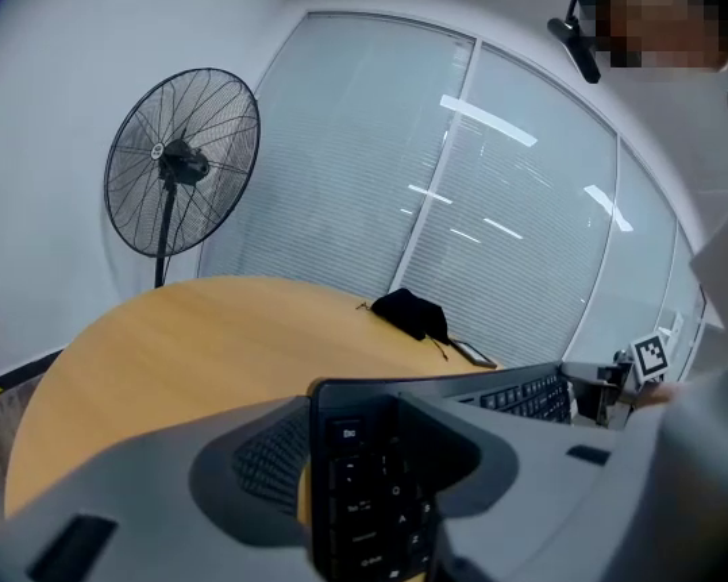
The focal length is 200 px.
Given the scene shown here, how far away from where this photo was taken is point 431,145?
0.768 metres

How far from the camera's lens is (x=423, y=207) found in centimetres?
82.3

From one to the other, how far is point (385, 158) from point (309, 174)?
1.105 ft

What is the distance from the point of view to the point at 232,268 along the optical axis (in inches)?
36.27

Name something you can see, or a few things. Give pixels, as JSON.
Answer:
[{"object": "standing fan", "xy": [181, 162]}]

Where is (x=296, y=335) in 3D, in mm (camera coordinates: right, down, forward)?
(-116, 76, 332)

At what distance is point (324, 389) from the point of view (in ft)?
0.277

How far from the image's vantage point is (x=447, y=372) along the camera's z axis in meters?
0.407

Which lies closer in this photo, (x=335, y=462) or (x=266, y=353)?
(x=335, y=462)

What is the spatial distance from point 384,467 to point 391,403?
1.26 inches

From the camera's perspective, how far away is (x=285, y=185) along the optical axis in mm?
842

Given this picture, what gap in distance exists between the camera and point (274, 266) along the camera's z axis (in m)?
0.908

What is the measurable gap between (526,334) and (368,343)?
0.944 meters

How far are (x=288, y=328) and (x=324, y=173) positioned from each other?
0.759 m

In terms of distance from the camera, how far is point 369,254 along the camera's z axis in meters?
0.877

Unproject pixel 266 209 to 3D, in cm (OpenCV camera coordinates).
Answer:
(-45.0, -38.5, 86.5)

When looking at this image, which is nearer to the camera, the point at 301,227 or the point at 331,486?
the point at 331,486

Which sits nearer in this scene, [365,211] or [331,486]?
[331,486]
